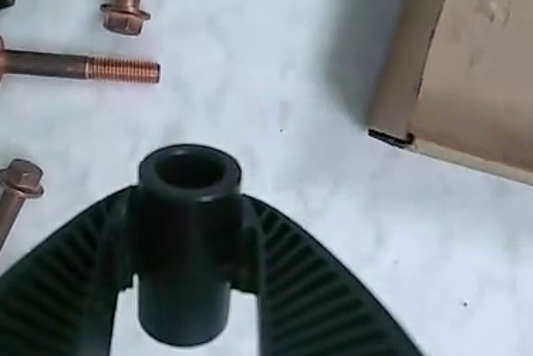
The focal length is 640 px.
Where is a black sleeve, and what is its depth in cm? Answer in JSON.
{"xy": [189, 251], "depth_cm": 12.2}
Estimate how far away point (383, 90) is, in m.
0.245
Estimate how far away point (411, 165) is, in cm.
25.8
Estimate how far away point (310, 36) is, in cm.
25.5
